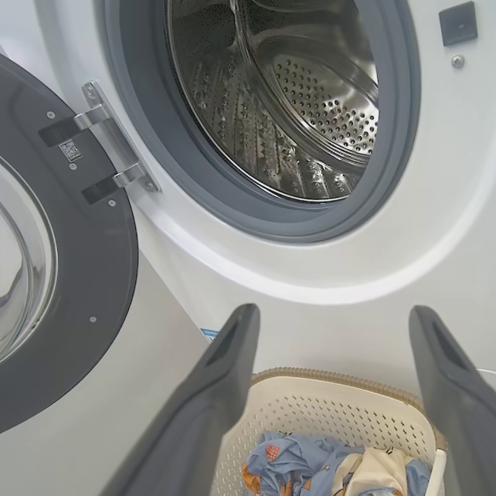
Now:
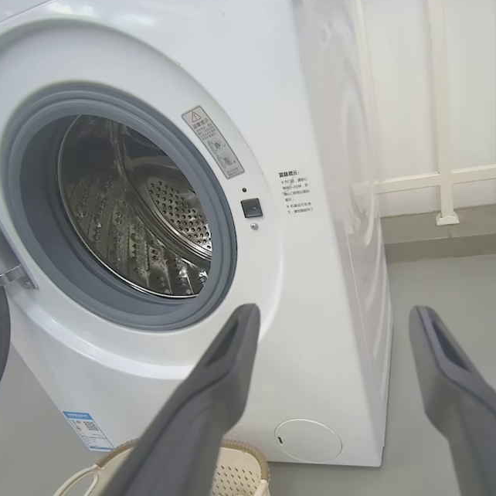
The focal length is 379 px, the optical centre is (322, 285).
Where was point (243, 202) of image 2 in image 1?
[444, 15]
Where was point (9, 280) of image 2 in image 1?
[129, 181]
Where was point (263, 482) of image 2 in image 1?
[443, 450]
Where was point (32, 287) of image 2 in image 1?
[155, 190]
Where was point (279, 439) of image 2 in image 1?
hidden
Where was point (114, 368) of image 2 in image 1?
[248, 288]
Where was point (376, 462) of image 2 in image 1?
out of view
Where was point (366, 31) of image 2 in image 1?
out of view
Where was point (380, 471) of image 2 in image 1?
out of view
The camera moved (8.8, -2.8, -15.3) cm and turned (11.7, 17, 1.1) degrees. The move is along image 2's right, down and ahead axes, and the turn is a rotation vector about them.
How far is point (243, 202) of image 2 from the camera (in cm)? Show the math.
Match in image 1: (444, 15)
Lens distortion: too large to triangulate
Depth ≈ 43.9 cm
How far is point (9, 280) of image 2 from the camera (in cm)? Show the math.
Match in image 1: (129, 181)
Lens distortion: too large to triangulate
Depth ≈ 54.8 cm
